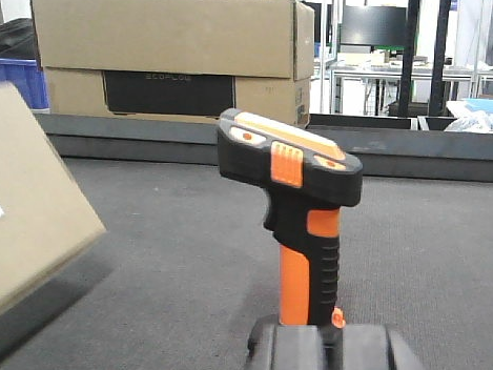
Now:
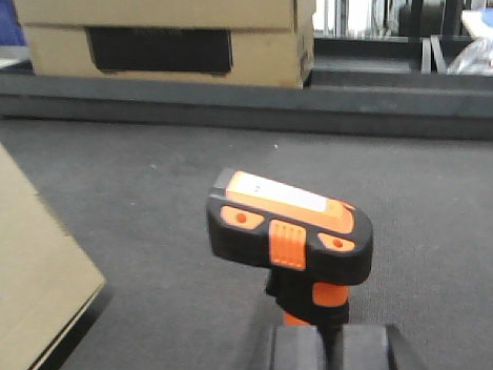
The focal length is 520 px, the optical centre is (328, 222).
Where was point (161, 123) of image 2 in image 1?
[165, 161]
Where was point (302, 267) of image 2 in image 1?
[299, 184]
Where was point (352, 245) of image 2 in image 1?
[344, 167]
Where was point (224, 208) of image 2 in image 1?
[233, 128]
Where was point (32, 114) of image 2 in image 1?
hidden
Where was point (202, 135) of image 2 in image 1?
[203, 170]
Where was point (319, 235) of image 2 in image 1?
[314, 157]
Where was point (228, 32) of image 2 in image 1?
[233, 78]
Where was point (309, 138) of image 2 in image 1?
hidden
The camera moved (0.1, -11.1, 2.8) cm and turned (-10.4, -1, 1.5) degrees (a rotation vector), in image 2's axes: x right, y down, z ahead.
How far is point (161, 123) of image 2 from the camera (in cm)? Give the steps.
Same point in image 1: (165, 161)
Lens distortion: small
With the camera's turn undone = (165, 161) rotated by (10.4, 1, -1.5) degrees = (166, 67)
Parallax in y = 67 − 123 = -56 px
Pixels from centre = 67 − 222 = -155 px
Depth = (focal length × move down − pixels from centre × move ahead) ÷ parallax = (520 × (-11.1) − (-155) × 2.8) ÷ (-56) = (-5772 − (-434)) ÷ (-56) = -5338 ÷ (-56) = 95.3 cm
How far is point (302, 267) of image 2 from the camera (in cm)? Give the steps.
Same point in image 1: (299, 184)
Lens distortion: small
With the camera's turn undone = (299, 184) rotated by (10.4, 1, -1.5) degrees = (305, 88)
Parallax in y = 88 − 267 = -179 px
Pixels from centre = 88 − 222 = -134 px
Depth = (focal length × move down − pixels from centre × move ahead) ÷ parallax = (520 × (-11.1) − (-134) × 2.8) ÷ (-179) = (-5772 − (-375.2)) ÷ (-179) = -5396.8 ÷ (-179) = 30.1 cm
